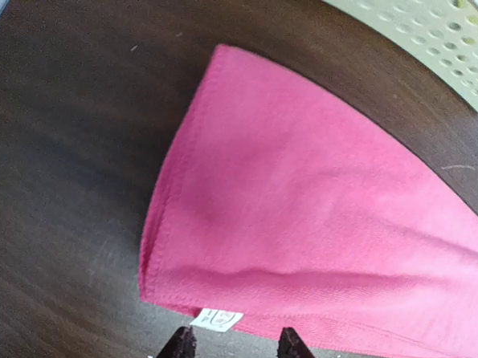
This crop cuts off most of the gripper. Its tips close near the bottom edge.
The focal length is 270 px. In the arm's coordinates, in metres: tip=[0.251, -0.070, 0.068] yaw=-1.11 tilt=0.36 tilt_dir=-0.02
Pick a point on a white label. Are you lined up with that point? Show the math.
White label: pixel (210, 319)
Spot straight below the gripper: (220, 292)
Offset right in the picture ≈ -0.005 m
Offset up in the picture ≈ -0.022 m
Picture right, in the arm's axes = (cos(yaw), sin(yaw)) = (cos(-1.11), sin(-1.11)) = (0.445, -0.896)
Picture up, in the arm's axes = (-sin(yaw), cos(yaw)) = (0.896, 0.445)
Move = offset right × picture right + offset up × picture up = -0.005 × (0.445, -0.896) + (-0.022) × (0.896, 0.445) = (-0.022, -0.005) m
Target = tip + move = (0.251, -0.070) + (-0.022, -0.005) = (0.229, -0.075) m
Length of the move = √((-0.022)² + (-0.005)²) = 0.023 m
Lined up (within 0.02 m)? 0.023 ≥ 0.02, so no
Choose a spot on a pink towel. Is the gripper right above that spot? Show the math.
Pink towel: pixel (294, 217)
Spot straight below the gripper: (220, 292)
Offset right in the picture ≈ 0.042 m
Offset up in the picture ≈ 0.037 m
Picture right, in the arm's axes = (cos(yaw), sin(yaw)) = (cos(-1.11), sin(-1.11)) = (0.445, -0.896)
Picture up, in the arm's axes = (-sin(yaw), cos(yaw)) = (0.896, 0.445)
Move = offset right × picture right + offset up × picture up = 0.042 × (0.445, -0.896) + 0.037 × (0.896, 0.445) = (0.052, -0.021) m
Target = tip + move = (0.251, -0.070) + (0.052, -0.021) = (0.303, -0.091) m
Length of the move = √(0.052² + (-0.021)²) = 0.056 m
Lined up (within 0.02 m)? 0.056 ≥ 0.02, so no
